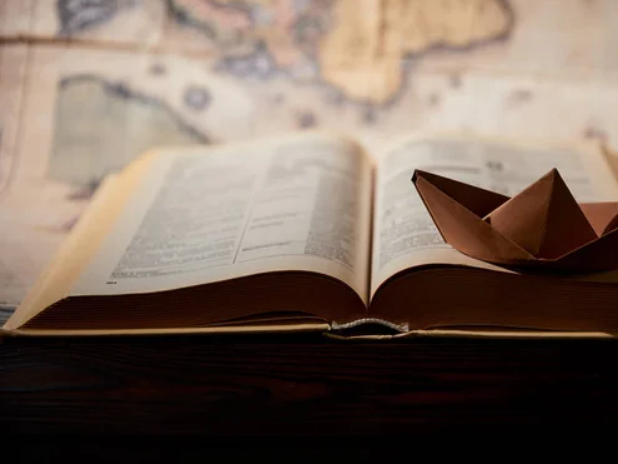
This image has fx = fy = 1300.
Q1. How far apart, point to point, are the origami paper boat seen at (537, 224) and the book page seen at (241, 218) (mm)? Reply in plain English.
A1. Between the origami paper boat seen at (537, 224) and the book page seen at (241, 218), the distance is 164 mm.

